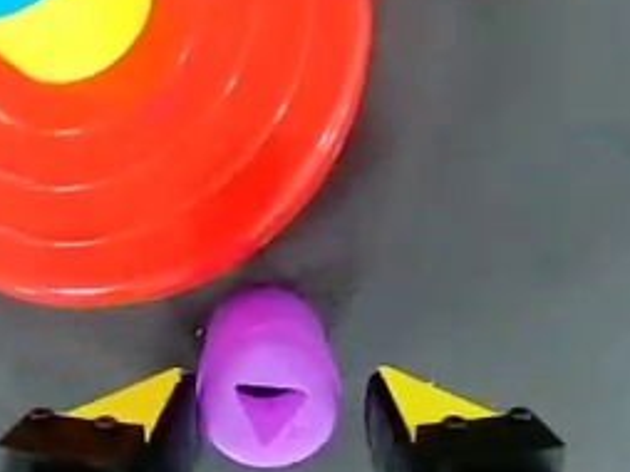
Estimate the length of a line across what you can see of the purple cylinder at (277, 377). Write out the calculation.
True span ~ 3.1 cm
Edges: (197, 377), (341, 377)
Span in pixels = 341 - 197 = 144 px
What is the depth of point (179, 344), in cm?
15.2
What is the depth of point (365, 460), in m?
0.155
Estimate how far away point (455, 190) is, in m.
0.161
